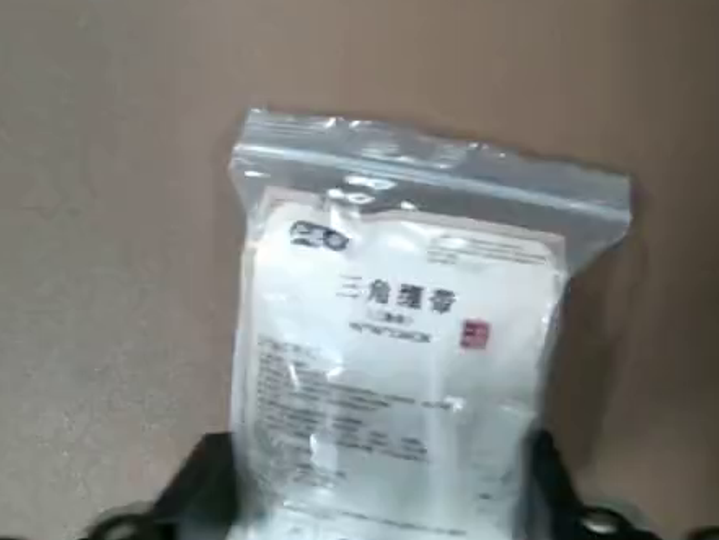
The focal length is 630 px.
(1) what depth is the glossy zip-top white packet at column 400, row 389 at
A rough figure will do. Write numbers in words.
Solution: fourteen centimetres
(2) what depth is the spot at column 261, row 364 at
A rough figure will do. Write numbers in words.
Solution: fourteen centimetres
(3) what depth is the spot at column 5, row 108 at
A rough figure will do. Write numbers in words.
Solution: seventeen centimetres
(4) what depth is the spot at column 209, row 279 at
A rough figure will do. Write numbers in words.
Solution: seventeen centimetres
(5) what depth is the spot at column 556, row 473 at
A rough figure will do. Write numbers in words.
Solution: twelve centimetres
(6) what depth is the spot at column 393, row 307 at
A rough figure will do. Write numbers in words.
Solution: thirteen centimetres
(7) Need the closer of the spot at column 48, row 327 and the spot at column 582, row 116 to the camera.
Solution: the spot at column 582, row 116
